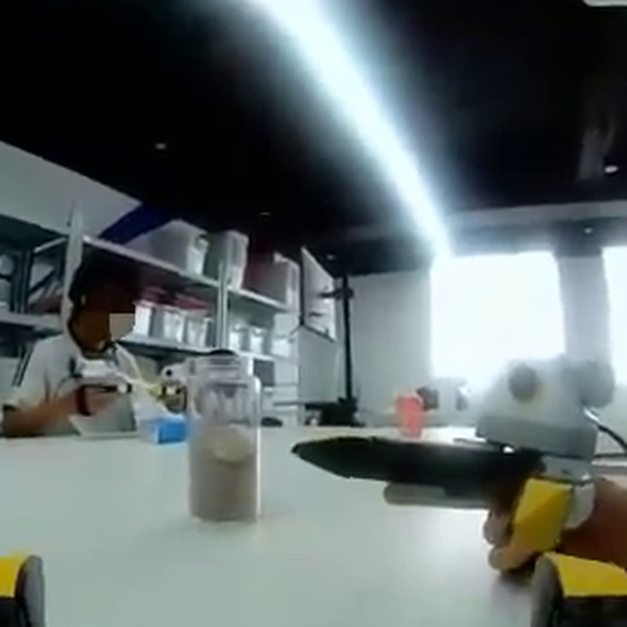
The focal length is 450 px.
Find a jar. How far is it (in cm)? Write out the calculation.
Position in the image: (222, 387)
Edges: (190, 437), (259, 436)
Apparent size = sqrt((259 - 190)**2 + (437 - 436)**2) = 69 px
Real size ~ 6.8 cm
Depth = focal length * real size / apparent size = 450 * 6.8 / 69 = 44.3 cm
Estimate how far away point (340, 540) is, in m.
0.377
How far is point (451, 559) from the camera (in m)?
0.311
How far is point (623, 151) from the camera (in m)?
2.921
